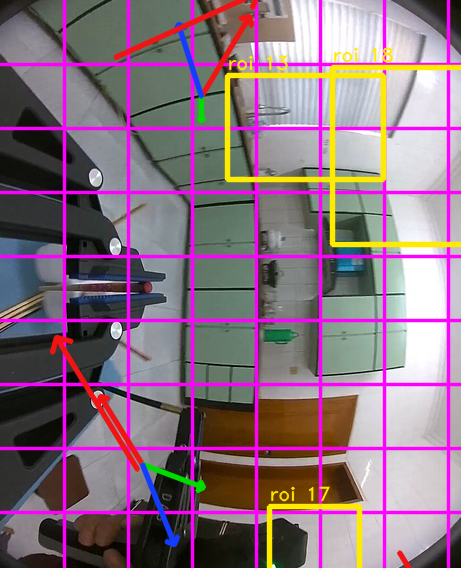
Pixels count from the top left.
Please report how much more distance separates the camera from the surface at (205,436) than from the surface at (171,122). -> 1.25 m
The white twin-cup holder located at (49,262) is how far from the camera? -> 0.26 m
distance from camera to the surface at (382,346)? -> 1.83 m
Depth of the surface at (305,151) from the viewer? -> 2.07 m
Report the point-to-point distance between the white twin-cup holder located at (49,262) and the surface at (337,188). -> 2.70 m
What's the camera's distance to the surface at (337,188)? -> 2.22 m
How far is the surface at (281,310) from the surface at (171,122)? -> 2.18 m
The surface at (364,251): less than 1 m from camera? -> No
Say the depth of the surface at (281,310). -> 2.54 m
